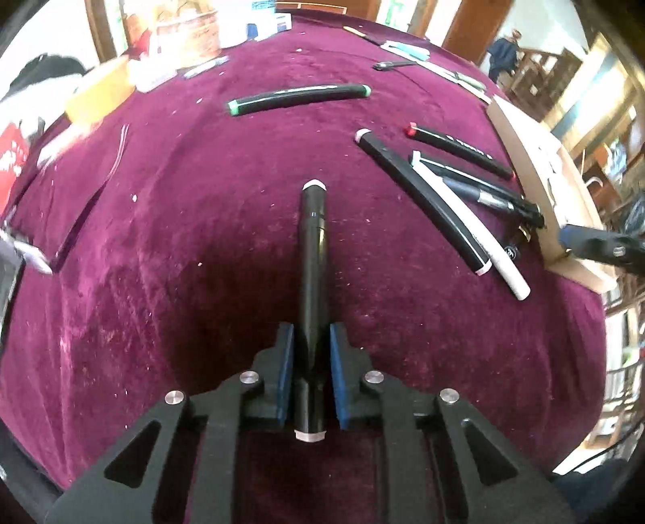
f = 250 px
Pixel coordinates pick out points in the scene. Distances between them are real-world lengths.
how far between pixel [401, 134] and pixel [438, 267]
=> ~13.9 centimeters
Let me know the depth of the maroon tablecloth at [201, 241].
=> ~14.1 centimeters
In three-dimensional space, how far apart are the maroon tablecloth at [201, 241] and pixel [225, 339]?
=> ~6.1 centimeters
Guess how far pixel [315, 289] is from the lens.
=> ~12.4 centimeters
